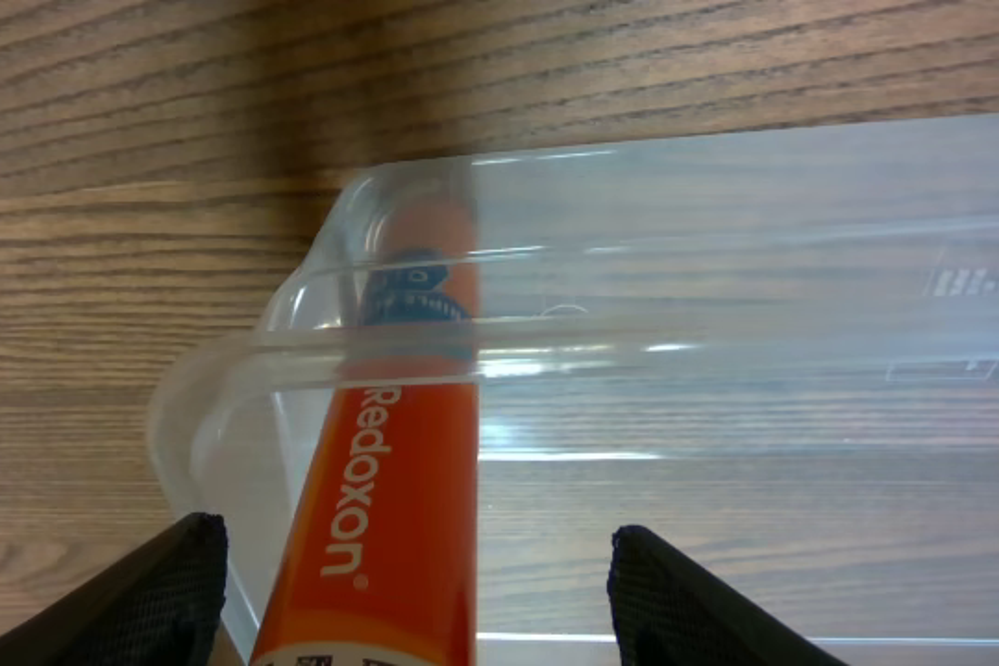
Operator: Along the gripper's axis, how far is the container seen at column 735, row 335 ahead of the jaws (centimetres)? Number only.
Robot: 9.6
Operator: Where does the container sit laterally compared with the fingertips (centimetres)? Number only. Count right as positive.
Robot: +10.0
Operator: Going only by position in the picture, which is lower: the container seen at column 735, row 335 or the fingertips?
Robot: the fingertips
